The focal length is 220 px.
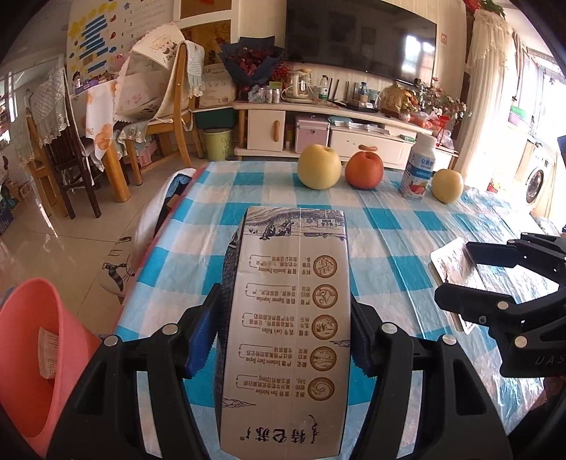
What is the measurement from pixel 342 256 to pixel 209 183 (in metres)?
0.341

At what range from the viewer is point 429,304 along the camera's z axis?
20.2 centimetres

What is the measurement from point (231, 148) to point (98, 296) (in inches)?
50.73

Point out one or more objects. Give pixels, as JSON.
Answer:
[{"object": "pink plastic bucket", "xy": [32, 357]}]

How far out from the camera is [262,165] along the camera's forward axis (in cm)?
45.4

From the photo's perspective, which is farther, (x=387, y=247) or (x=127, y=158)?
(x=127, y=158)

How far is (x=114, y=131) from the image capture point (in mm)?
944

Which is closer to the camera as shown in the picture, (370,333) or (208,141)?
(370,333)

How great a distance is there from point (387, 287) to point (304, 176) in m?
0.224

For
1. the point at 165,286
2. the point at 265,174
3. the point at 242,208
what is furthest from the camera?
the point at 265,174

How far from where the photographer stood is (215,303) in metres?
0.097

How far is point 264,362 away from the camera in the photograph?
0.079 metres

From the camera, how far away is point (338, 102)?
1342 millimetres

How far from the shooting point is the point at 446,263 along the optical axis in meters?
0.114

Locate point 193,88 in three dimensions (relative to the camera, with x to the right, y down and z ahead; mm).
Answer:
(-521, -862, 1024)

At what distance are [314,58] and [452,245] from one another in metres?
1.625

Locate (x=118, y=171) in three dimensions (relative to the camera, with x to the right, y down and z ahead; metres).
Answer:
(-0.984, -0.367, 1.016)

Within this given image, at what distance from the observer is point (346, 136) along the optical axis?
1306mm
